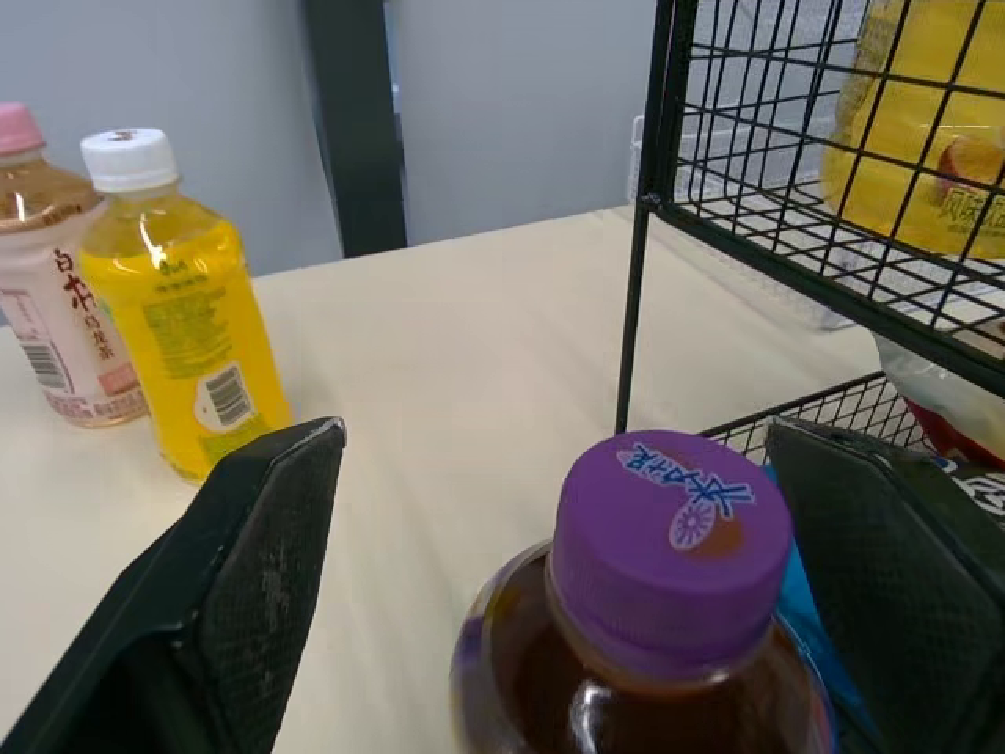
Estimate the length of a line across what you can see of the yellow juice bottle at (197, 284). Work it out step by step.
Actual span ≈ 5.4 cm
Edges: (114, 321), (243, 264)
Apparent span = √((243 − 114)² + (321 − 264)²) = 141 px
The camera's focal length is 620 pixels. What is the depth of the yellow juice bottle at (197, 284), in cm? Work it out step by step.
Depth = focal length × actual span ÷ apparent span = 620 × 5.4 ÷ 141 = 23.7 cm
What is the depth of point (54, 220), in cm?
27.7
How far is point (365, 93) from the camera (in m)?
0.571
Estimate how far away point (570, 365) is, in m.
0.379
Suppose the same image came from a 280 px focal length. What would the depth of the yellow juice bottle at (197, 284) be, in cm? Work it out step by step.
Depth = focal length × actual span ÷ apparent span = 280 × 5.4 ÷ 141 = 10.7 cm
